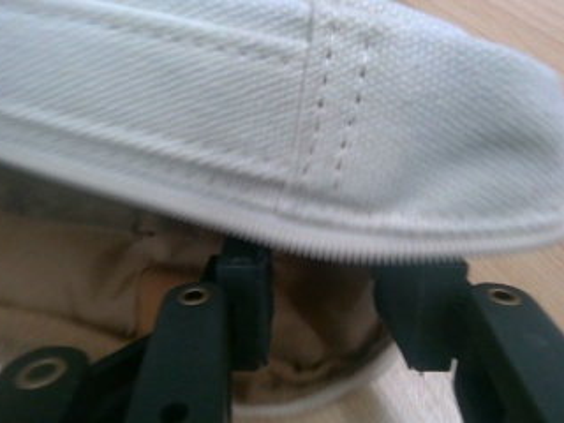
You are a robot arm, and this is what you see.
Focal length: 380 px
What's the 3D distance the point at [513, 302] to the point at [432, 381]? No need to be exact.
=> Somewhere around 6 cm.
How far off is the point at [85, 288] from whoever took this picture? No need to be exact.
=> The point at [85, 288] sits about 13 cm away.
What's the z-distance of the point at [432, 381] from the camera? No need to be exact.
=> 12 cm.
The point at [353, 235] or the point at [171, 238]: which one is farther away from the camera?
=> I'd go with the point at [171, 238].
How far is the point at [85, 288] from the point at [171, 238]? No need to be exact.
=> That's roughly 3 cm.
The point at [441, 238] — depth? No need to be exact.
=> I'd say 6 cm.
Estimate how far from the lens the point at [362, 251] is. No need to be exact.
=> It's 6 cm away.
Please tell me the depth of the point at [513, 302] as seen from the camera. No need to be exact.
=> Depth: 7 cm.
